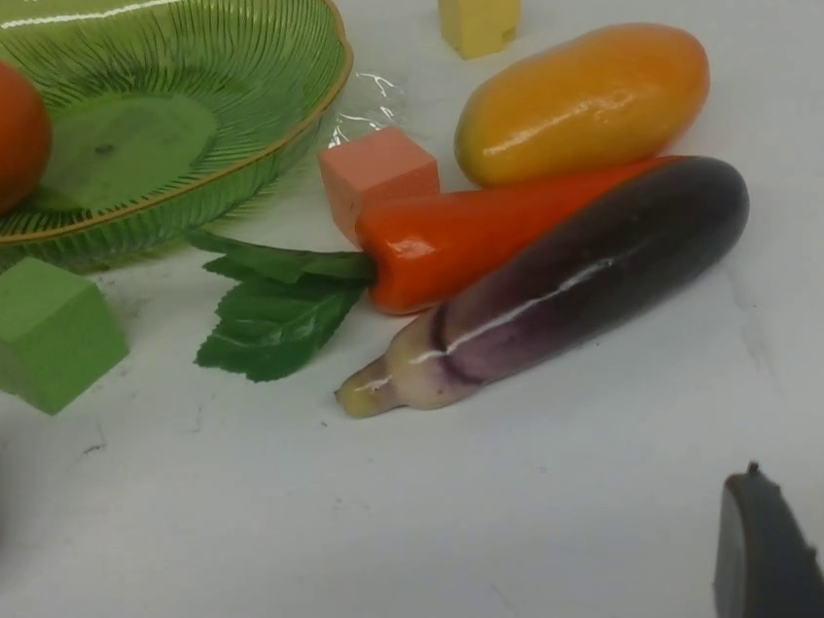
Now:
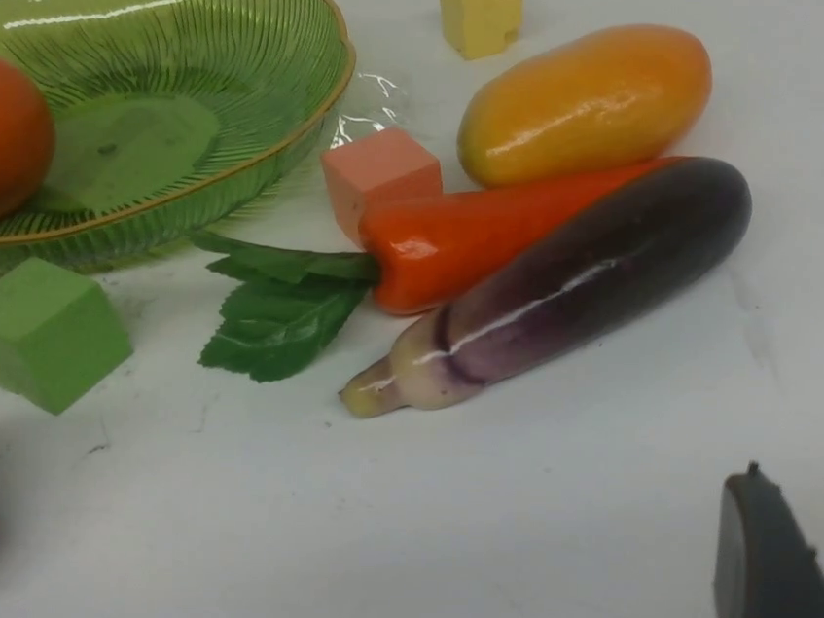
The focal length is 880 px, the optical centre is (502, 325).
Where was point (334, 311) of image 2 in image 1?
[330, 311]
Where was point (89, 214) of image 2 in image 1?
[85, 214]
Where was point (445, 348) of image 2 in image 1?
[441, 348]
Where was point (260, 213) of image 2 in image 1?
[257, 212]
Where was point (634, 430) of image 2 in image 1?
[631, 430]
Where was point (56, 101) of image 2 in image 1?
[54, 101]
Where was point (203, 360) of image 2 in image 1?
[199, 360]
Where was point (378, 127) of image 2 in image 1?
[376, 126]
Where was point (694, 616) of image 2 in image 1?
[691, 616]
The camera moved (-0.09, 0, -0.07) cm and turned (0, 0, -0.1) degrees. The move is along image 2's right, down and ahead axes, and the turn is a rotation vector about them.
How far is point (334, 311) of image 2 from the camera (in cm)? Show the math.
In image 1: (330, 311)
Lens distortion: small
Without the rotation = (330, 311) rotated by (0, 0, 0.1) degrees = (330, 311)
Disparity in x = 330 - 334 = -4 px, too small to triangulate
Depth by eye ~ 30.5 cm
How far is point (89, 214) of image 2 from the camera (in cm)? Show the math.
In image 1: (85, 214)
Lens distortion: small
Without the rotation = (85, 214) rotated by (0, 0, 0.1) degrees = (85, 213)
Disparity in x = 85 - 89 = -4 px, too small to triangulate
Depth by eye ~ 39.2 cm
